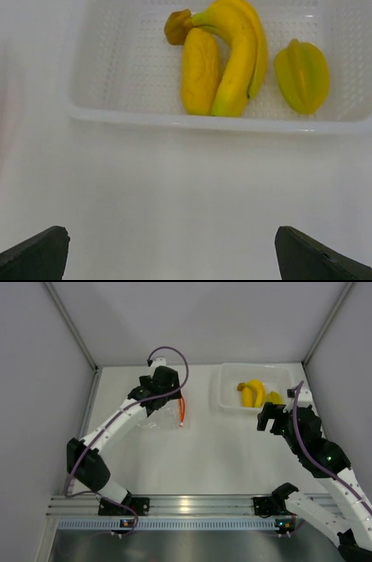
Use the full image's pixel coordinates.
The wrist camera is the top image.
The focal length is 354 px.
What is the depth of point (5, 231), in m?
0.453
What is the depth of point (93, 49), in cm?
43.4
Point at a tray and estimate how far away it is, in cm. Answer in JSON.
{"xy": [224, 124], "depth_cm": 34.8}
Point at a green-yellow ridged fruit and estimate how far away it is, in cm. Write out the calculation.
Location: (302, 75)
Edge pixels: (294, 39), (312, 114)
Span in pixels = sqrt((312 - 294)^2 + (114 - 39)^2) = 77 px
Actual span ≈ 9.6 cm
Distance from the camera = focal length * actual span / span in pixels = 354 * 9.6 / 77 = 44.1 cm
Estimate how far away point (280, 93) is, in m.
0.461
